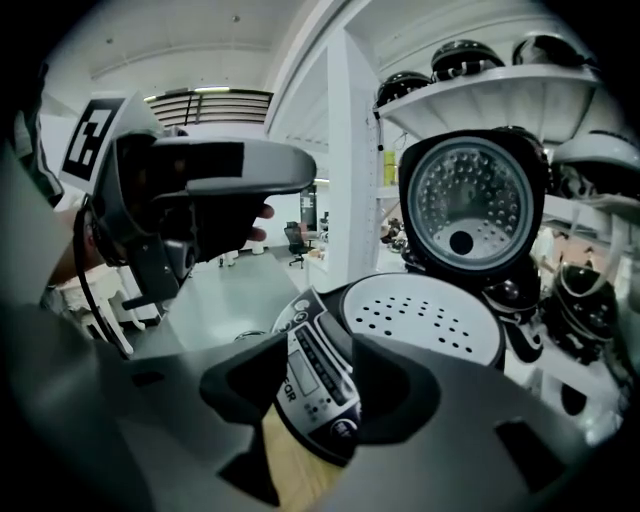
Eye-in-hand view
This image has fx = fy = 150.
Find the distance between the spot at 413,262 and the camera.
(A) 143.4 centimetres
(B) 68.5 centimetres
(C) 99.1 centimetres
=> (B) 68.5 centimetres
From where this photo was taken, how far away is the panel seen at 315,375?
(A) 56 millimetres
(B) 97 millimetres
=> (B) 97 millimetres
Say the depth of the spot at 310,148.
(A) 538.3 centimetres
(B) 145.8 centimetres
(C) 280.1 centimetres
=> (C) 280.1 centimetres
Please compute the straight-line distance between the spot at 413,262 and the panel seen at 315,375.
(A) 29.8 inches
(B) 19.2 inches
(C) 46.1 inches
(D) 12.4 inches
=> (A) 29.8 inches
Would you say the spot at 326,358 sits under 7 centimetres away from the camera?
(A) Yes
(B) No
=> (B) No
